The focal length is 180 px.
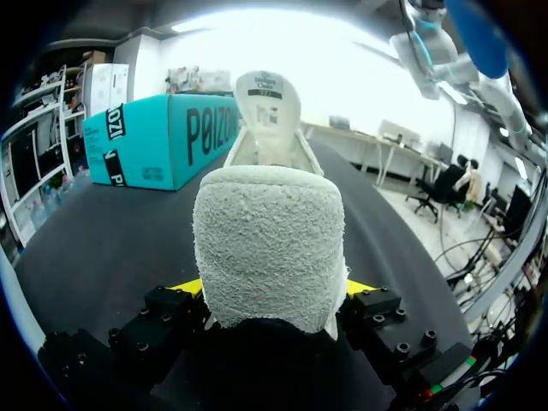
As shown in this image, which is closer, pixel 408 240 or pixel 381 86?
pixel 408 240

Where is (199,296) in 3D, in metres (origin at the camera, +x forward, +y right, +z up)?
(0.083, -0.041, -0.046)

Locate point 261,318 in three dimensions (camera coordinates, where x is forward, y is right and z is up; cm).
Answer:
(6.2, -0.5, -4.2)

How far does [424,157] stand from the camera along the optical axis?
7.722 ft

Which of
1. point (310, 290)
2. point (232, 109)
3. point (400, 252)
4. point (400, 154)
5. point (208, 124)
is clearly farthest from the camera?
point (400, 154)

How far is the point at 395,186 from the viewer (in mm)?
2810

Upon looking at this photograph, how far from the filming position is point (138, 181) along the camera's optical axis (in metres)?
0.252

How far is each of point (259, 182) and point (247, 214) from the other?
0.011 m

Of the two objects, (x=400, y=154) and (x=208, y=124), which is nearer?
(x=208, y=124)

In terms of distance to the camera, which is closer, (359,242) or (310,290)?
(310,290)

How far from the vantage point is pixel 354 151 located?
119.66 inches

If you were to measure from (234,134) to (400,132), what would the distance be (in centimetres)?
353.0

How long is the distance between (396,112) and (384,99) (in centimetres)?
35.7

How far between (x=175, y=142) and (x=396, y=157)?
3972 mm

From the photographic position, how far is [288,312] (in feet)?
0.204

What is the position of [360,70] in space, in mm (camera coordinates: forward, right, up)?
(2120, 1439, 2374)

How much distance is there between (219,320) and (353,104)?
3.330 metres

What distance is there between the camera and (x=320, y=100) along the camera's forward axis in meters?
2.497

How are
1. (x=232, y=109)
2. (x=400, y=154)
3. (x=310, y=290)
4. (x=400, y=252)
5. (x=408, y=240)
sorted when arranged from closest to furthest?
(x=310, y=290), (x=400, y=252), (x=408, y=240), (x=232, y=109), (x=400, y=154)

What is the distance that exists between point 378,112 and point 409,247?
10.989ft

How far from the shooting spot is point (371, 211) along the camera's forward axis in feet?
0.918

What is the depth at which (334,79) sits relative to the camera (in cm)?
227.4

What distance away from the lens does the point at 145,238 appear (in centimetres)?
16.9
